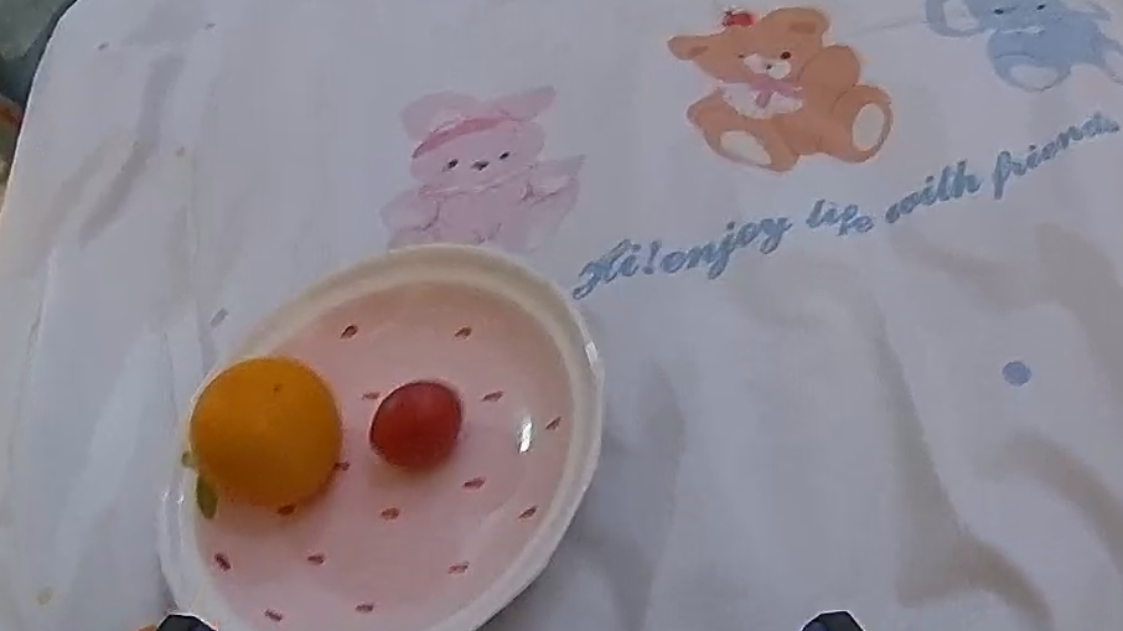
To get to the plate at (362, 582), does the red tomato at (417, 424) need to travel up or down in the frame? Return JSON.
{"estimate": "down"}

Would a 6 cm gap between the fingers be too small for the red tomato at (417, 424)? Return JSON.
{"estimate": false}

Would the plate at (362, 582) need to be nudged right or left to be horizontally centred in the image? Return JSON.
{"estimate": "right"}

